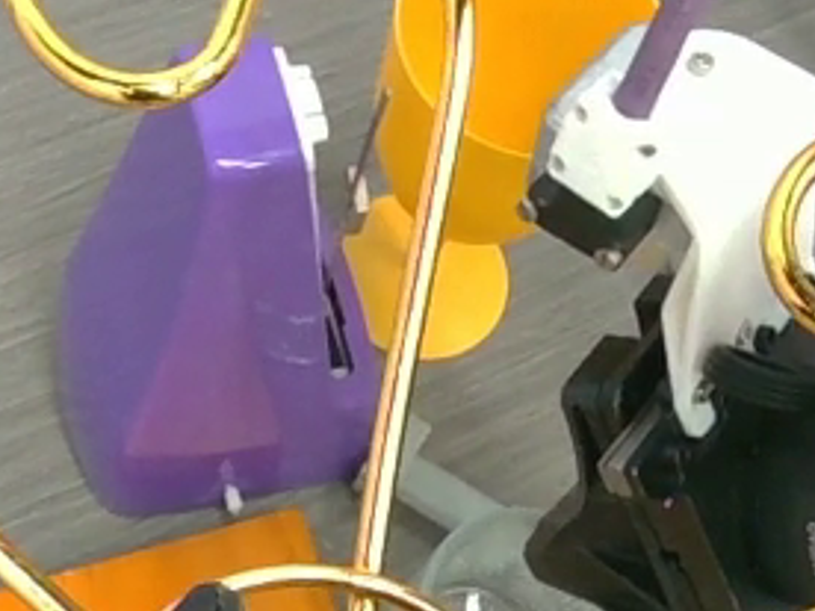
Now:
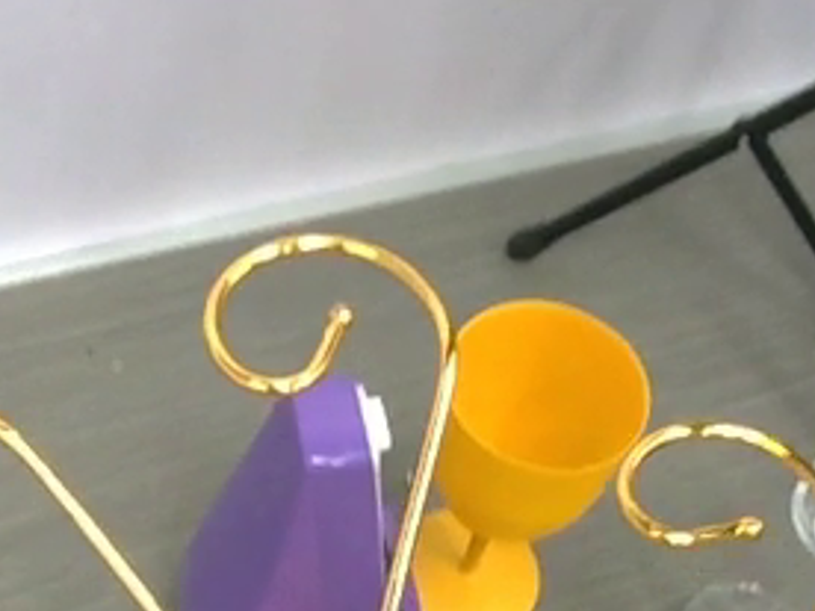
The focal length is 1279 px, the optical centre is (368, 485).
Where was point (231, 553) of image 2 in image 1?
[121, 282]
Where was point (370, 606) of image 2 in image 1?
[310, 339]
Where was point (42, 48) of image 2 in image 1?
out of view
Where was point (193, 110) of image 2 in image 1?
out of view
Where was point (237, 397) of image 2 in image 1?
[116, 58]
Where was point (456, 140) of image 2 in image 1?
out of view
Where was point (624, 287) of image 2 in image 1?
out of view
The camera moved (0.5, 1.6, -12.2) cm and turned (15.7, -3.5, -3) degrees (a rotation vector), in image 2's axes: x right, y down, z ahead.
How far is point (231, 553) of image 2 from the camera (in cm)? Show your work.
Same point in image 1: (121, 282)
Lens distortion: small
With the camera's turn undone = (121, 282) rotated by (-15.7, 3.5, 3) degrees = (205, 625)
Parallax in y = 625 - 553 = 72 px
Pixels from centre = 625 - 485 = 140 px
Depth = (focal length · move down - pixels from centre · move ahead) / parallax = (1279 · 1.6 - 140 · (-12.2)) / 72 = (2046.4 - (-1708)) / 72 = 3754.4 / 72 = 52.1 cm
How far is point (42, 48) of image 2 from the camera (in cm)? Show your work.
Same point in image 1: out of view, so can't triangulate
Estimated depth ≈ 62.5 cm
